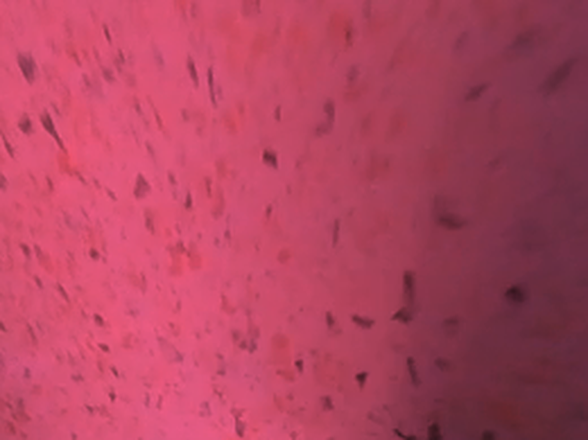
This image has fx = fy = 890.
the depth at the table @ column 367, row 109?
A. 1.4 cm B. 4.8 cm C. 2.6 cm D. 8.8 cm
D.

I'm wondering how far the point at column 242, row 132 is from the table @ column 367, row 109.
1.9 cm

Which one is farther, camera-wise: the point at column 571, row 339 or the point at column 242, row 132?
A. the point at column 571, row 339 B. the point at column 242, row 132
B.

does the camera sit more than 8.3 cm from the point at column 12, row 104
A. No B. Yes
B.

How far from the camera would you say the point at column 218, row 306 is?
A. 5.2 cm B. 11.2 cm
B.

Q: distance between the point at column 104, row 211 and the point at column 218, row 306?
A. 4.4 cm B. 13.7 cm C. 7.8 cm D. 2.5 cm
D.

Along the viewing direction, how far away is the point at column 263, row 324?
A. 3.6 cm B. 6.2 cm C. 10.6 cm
C.

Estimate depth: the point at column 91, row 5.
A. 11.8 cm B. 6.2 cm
A.

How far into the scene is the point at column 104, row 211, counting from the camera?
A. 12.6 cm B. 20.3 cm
A.

